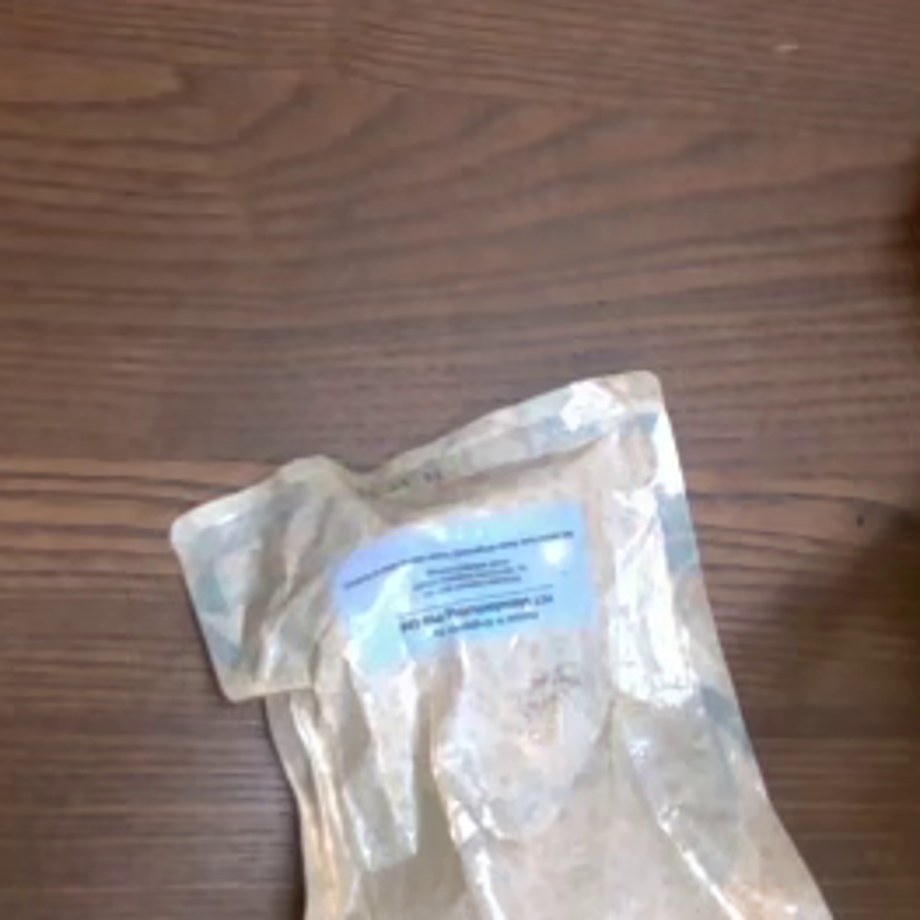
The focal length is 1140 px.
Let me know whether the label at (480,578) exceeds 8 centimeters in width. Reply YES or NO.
NO.
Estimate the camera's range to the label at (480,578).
30.8 centimeters.
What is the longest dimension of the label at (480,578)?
7.4 centimeters.
